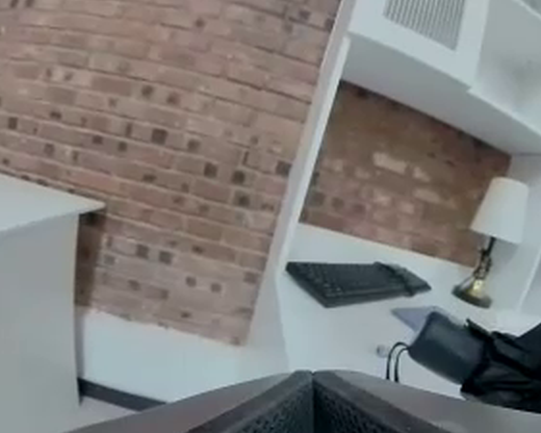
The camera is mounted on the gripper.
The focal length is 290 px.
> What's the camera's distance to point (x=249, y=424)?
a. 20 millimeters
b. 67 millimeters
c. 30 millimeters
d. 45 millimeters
b. 67 millimeters
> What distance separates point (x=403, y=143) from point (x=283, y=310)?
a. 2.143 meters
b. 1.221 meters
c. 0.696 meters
c. 0.696 meters
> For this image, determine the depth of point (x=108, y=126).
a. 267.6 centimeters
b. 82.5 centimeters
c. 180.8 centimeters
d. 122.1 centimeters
b. 82.5 centimeters
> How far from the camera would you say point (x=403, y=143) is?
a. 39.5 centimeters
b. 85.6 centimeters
b. 85.6 centimeters
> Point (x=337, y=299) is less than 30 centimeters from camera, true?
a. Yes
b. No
b. No
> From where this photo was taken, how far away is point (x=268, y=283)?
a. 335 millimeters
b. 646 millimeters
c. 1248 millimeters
b. 646 millimeters
